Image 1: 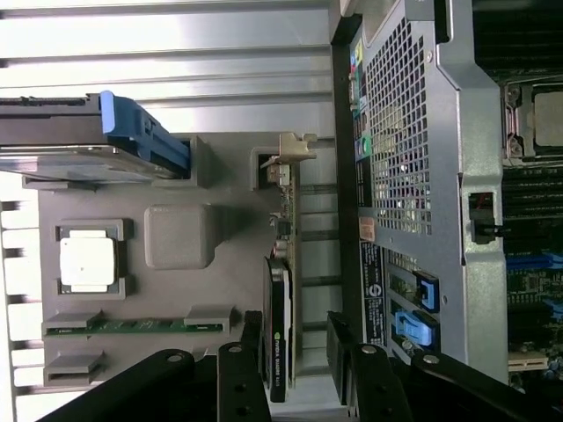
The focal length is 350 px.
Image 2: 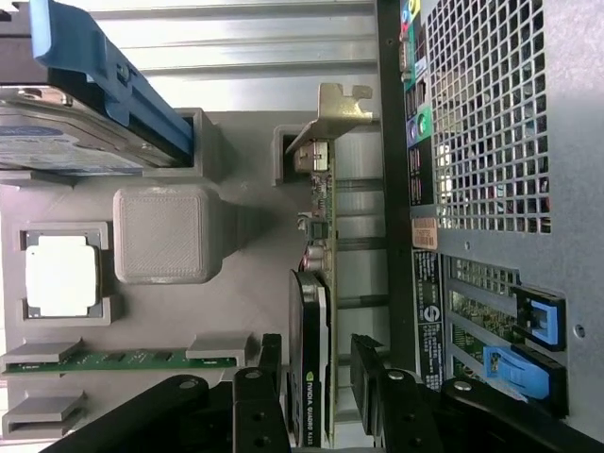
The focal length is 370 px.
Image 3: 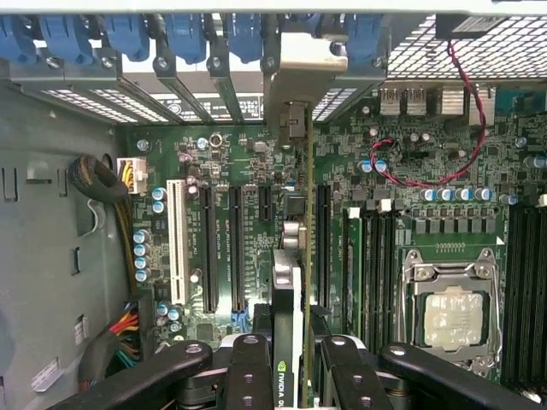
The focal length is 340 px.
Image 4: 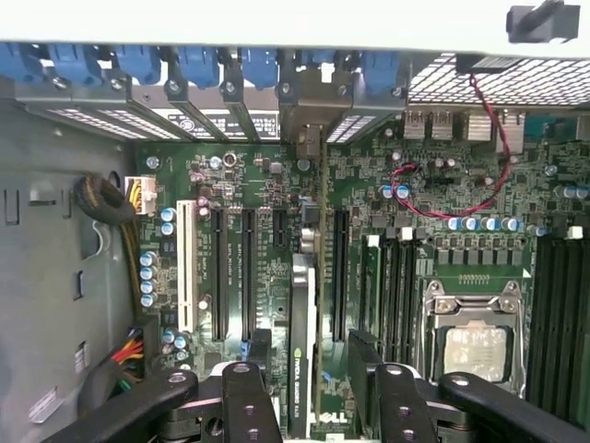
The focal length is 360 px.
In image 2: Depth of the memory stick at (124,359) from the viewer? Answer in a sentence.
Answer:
From the look of it, the memory stick at (124,359) is 23.1 centimeters from the camera.
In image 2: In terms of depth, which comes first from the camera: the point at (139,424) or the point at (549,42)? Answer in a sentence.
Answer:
When the point at (139,424) and the point at (549,42) are compared by distance to the camera, the closer is the point at (139,424).
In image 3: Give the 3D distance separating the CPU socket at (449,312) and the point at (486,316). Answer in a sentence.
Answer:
The distance from the CPU socket at (449,312) to the point at (486,316) is 3.0 centimeters.
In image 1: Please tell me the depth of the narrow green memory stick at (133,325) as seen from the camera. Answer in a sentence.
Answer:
Along the camera's viewing axis, the narrow green memory stick at (133,325) is 27.7 centimeters out.
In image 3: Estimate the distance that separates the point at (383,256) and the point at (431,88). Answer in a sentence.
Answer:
The vector from the point at (383,256) to the point at (431,88) has a length of 11.8 centimeters.
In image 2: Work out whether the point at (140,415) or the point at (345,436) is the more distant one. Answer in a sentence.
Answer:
Of the point at (140,415) and the point at (345,436), the more remote from the camera is the point at (345,436).
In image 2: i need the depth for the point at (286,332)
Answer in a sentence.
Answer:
The depth of the point at (286,332) is 25.1 centimeters.
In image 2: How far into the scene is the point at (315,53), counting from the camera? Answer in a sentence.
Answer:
Measured from the camera, the point at (315,53) is 24.9 centimeters away.
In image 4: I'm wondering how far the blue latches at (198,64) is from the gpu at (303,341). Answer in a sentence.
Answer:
The blue latches at (198,64) lie at a distance from the gpu at (303,341) of about 12.8 centimeters.
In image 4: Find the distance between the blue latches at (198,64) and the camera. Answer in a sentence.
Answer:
In camera coordinates, the blue latches at (198,64) have a depth of 11.7 centimeters.
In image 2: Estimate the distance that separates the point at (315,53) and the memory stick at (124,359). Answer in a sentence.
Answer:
In the real scene, the point at (315,53) and the memory stick at (124,359) are separated by 23.4 centimeters, point to point.
